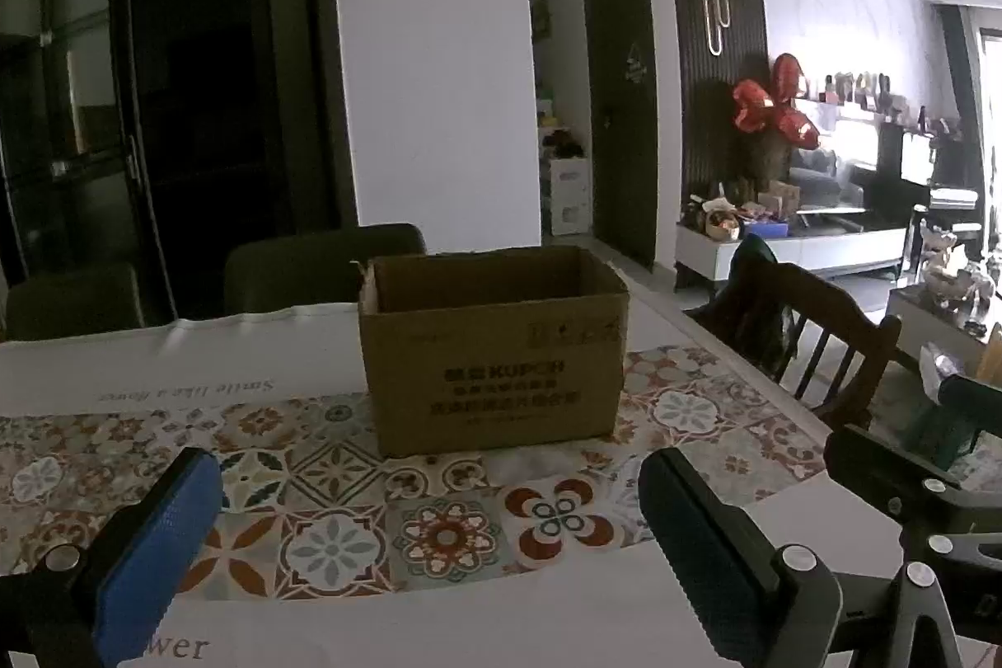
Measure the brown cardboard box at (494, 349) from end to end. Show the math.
Real span ≈ 22.2 cm
Opposite edges: (364, 358), (623, 342)
Span in the image = sqrt((623 - 364)^2 + (358 - 342)^2) = 259 px
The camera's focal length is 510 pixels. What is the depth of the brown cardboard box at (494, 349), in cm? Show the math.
Depth = focal length * real span / span in the image = 510 * 22.2 / 259 = 43.7 cm
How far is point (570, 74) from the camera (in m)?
3.567
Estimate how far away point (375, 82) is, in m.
1.406
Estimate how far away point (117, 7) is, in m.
1.257
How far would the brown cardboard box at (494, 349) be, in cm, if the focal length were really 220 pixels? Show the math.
Depth = focal length * real span / span in the image = 220 * 22.2 / 259 = 18.9 cm
